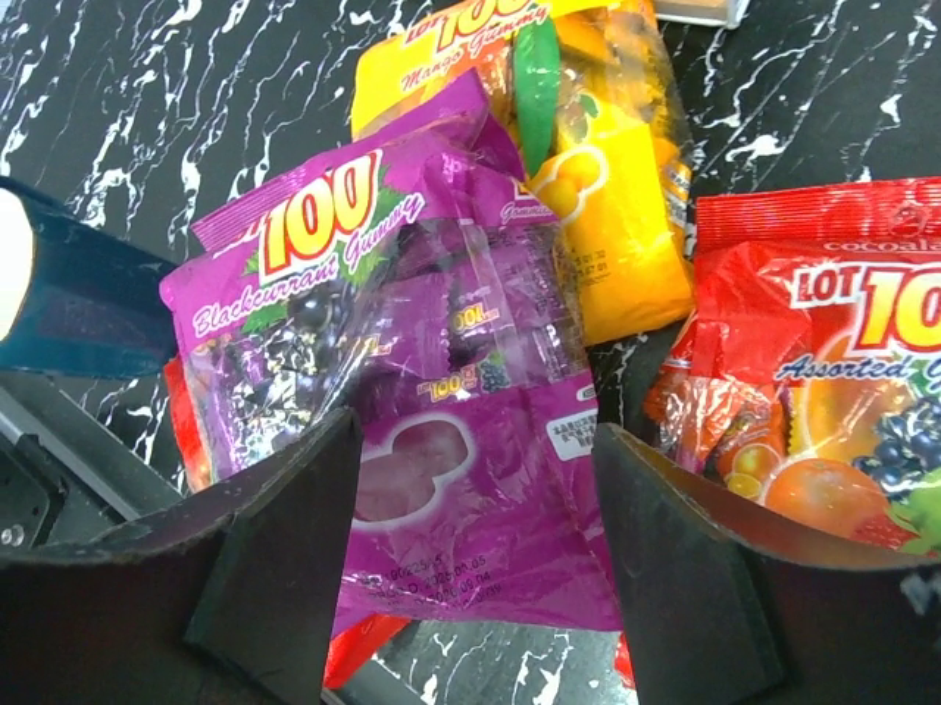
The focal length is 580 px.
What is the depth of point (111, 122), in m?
0.426
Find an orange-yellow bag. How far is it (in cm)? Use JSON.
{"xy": [577, 74], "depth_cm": 20.1}
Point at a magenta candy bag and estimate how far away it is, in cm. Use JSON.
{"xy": [380, 282], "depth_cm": 15.9}
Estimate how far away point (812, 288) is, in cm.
18.8
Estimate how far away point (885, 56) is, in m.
0.230
